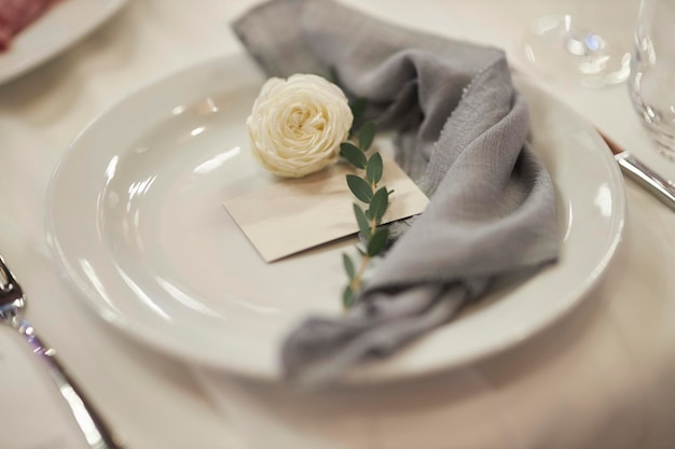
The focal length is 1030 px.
Question: For my lab report, what is the width of the white rose flower in centimeters? Tell me briefly.
Answer: Around 5.0 centimetres, I'd say.

Question: Estimate the physical length of the paper card from the picture. (Unit: centimeters) Tell me briefly.
Answer: close to 8.9 centimetres

Question: The eucalyptus sprig is how far from the camera in centimeters? Tell me briefly.
Answer: It's about 49.3 centimetres away.

Question: Checking: how far is the white rose flower from my camera right now in centimeters? Tell me briefly.
Answer: Roughly 50.6 centimetres from the viewpoint.

